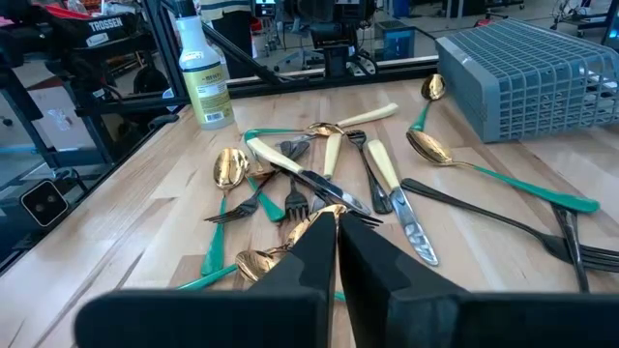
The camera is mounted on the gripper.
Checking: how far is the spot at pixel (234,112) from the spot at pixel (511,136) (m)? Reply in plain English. In the real scene, the spot at pixel (234,112) and the spot at pixel (511,136) are separated by 0.482 meters, point to point.
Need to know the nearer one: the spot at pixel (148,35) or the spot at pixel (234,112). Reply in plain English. Between the spot at pixel (148,35) and the spot at pixel (234,112), the lens is nearest to the spot at pixel (234,112).
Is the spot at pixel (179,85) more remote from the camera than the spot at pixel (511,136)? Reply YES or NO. YES
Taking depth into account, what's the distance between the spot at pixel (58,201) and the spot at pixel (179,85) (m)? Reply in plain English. The straight-line distance between the spot at pixel (58,201) and the spot at pixel (179,85) is 0.408 meters.
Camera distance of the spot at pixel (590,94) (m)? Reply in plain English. The spot at pixel (590,94) has a depth from the camera of 0.360 meters.
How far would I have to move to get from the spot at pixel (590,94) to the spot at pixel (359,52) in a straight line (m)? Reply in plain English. From the spot at pixel (590,94) to the spot at pixel (359,52) it is 0.482 meters.
